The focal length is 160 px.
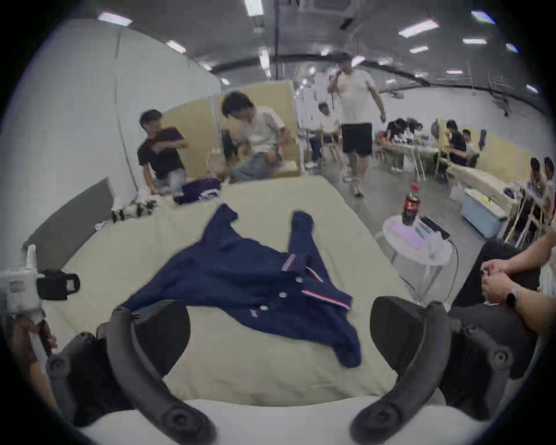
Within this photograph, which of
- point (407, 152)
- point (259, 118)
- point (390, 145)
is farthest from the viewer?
point (390, 145)

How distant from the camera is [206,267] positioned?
447 mm

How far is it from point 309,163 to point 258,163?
2140 millimetres

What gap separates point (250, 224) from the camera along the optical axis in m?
0.649

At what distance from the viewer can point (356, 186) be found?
6.762 ft

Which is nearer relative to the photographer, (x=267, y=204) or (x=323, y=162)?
(x=267, y=204)

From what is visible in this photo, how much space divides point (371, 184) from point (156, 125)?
2.730 m

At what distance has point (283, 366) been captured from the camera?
0.226 metres

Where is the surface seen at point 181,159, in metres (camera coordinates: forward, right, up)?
(1.928, -1.334, 0.877)

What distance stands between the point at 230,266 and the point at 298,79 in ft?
24.100

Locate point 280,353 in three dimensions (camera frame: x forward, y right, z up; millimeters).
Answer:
(249, 5, -246)

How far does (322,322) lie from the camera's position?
271mm

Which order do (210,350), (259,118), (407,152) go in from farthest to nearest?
1. (407,152)
2. (259,118)
3. (210,350)

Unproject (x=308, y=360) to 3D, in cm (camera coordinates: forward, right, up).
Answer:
(23.1, 5.6, -25.2)

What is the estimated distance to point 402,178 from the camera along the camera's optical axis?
2295 millimetres

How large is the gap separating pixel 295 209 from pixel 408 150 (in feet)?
11.083

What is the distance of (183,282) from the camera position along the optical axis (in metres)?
0.395

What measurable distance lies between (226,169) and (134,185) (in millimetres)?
1223

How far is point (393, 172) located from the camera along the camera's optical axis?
2.597m

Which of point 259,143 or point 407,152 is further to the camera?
point 407,152

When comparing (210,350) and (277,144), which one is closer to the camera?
(210,350)

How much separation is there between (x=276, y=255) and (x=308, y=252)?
95 millimetres

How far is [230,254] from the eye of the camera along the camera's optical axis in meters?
0.481
